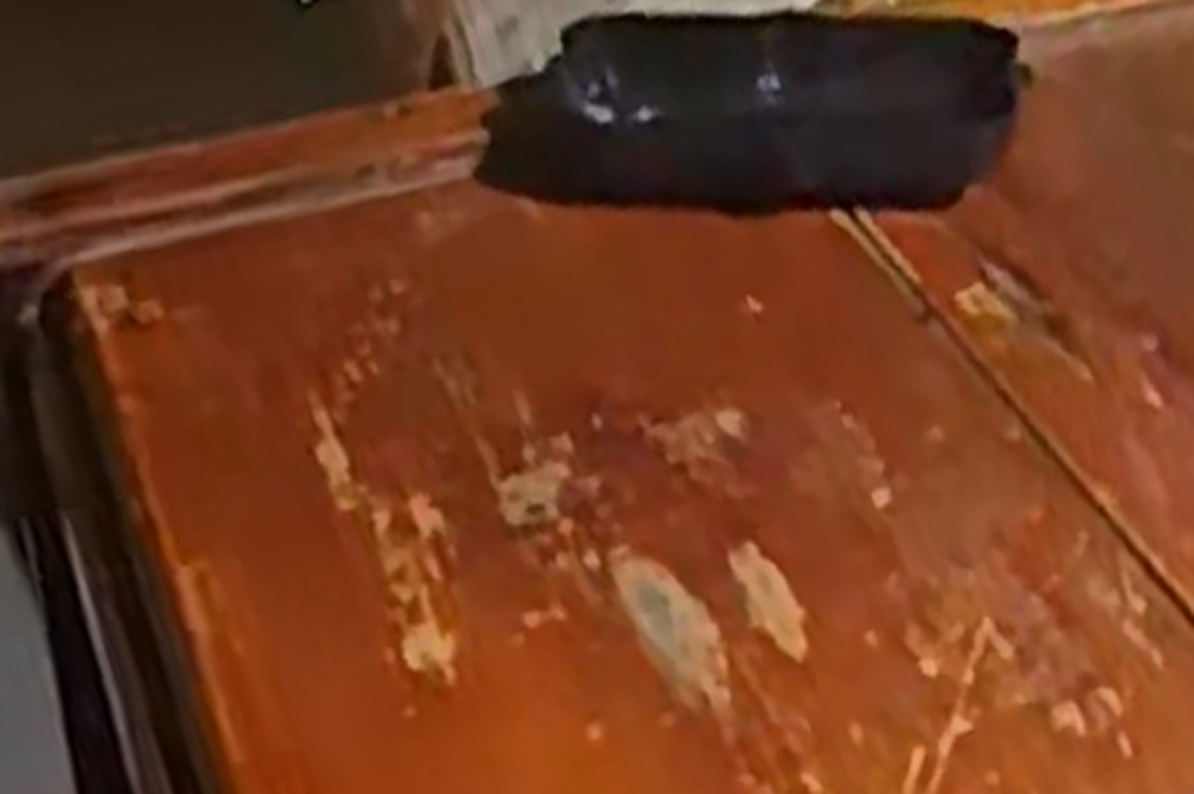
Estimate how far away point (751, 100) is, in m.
0.469
